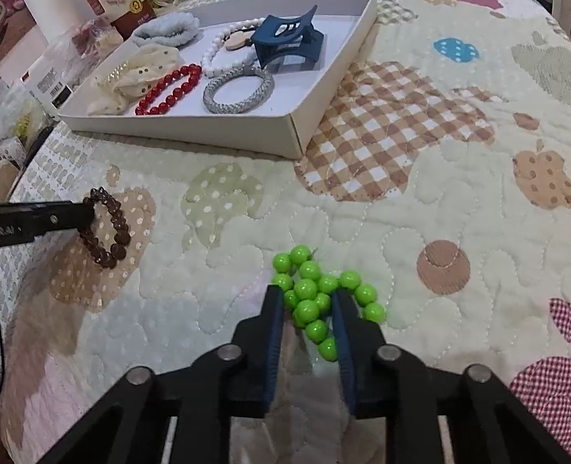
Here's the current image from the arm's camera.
Order the quilted desk at (414, 188) and the tray at (200, 137) by distance to the camera: which is closest?
the quilted desk
Order the spot at (367, 35) and the spot at (308, 150) by distance to the camera: which is closest?
the spot at (308, 150)
Order the spot at (67, 277) and the spot at (375, 153) by distance to the camera: which is closest?
the spot at (375, 153)
Order the spot at (359, 333) and the spot at (503, 77) by distance to the camera: which is closest?
the spot at (359, 333)
